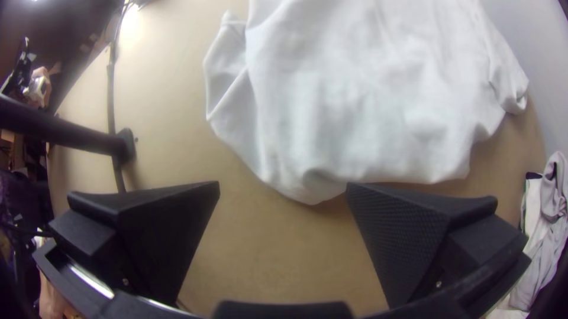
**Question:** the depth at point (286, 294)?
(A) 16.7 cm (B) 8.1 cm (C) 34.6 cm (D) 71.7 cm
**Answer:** (A)

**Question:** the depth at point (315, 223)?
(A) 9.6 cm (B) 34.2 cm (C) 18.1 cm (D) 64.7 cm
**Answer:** (C)

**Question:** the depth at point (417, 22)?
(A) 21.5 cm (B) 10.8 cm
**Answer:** (A)

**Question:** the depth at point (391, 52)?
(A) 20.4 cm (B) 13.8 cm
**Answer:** (A)

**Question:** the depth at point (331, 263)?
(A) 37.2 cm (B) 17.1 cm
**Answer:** (B)

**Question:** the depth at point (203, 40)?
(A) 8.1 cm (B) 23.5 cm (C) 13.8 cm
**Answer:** (B)

